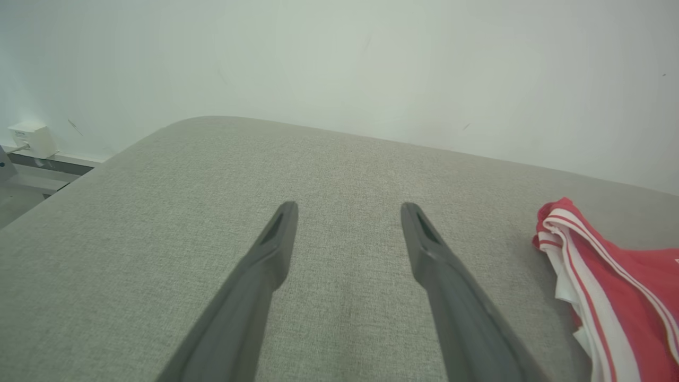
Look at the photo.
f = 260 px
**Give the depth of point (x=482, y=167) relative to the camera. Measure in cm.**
About 38.6 centimetres

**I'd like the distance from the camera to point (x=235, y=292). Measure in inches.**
About 2.7 inches

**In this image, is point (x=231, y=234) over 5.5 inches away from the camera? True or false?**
True

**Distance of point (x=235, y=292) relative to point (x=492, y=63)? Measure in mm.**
About 649 millimetres

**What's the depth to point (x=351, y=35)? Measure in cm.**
About 51.4 centimetres

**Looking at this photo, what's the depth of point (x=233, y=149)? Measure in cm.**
About 34.1 centimetres

